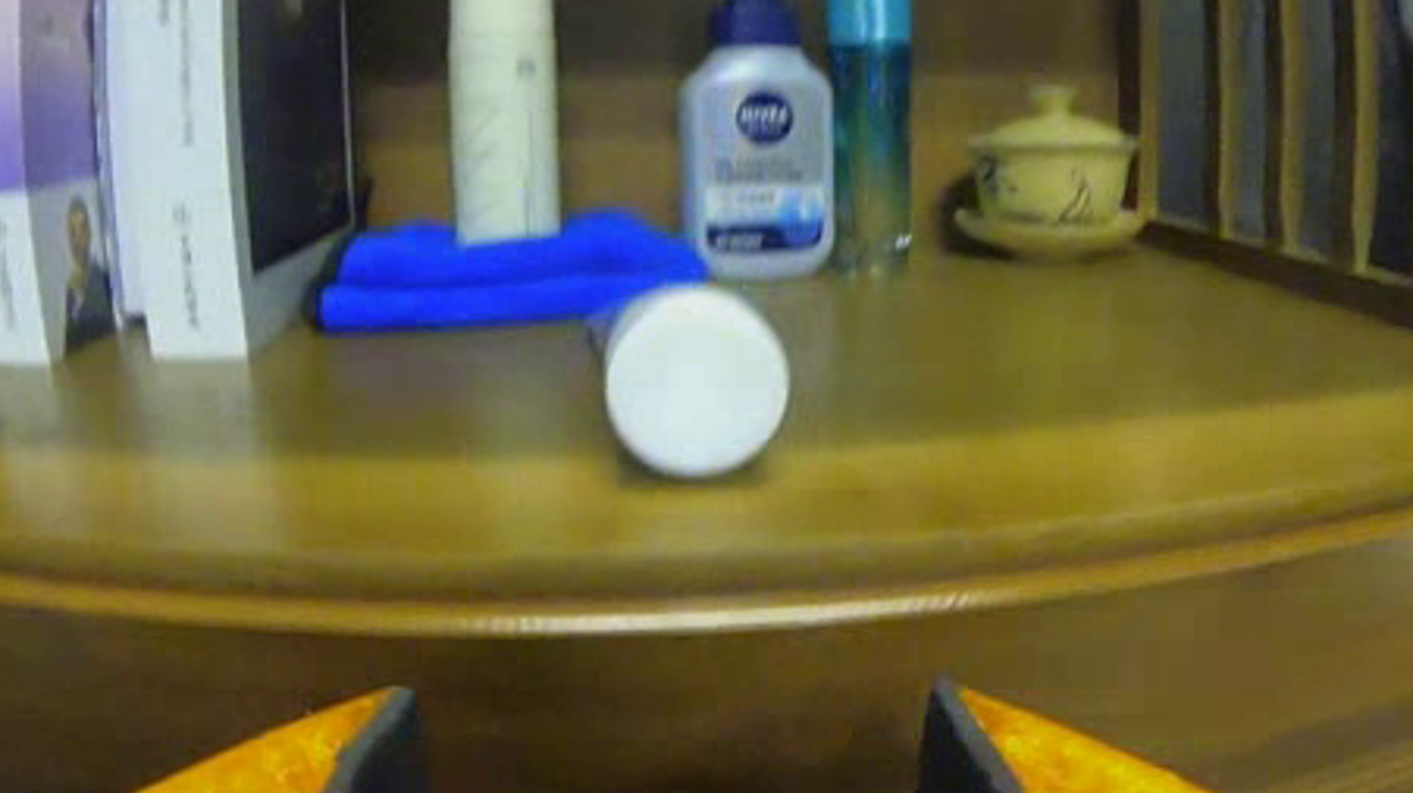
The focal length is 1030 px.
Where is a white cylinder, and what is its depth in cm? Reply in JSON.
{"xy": [693, 377], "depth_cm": 19.6}
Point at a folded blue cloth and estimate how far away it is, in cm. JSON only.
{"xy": [496, 271], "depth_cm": 34.0}
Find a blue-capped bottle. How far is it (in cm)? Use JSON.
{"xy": [756, 133], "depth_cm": 38.8}
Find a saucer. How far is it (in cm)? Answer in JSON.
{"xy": [1054, 239], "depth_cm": 41.5}
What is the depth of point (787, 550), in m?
0.174
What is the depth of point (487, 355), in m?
0.302
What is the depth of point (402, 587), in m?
0.167
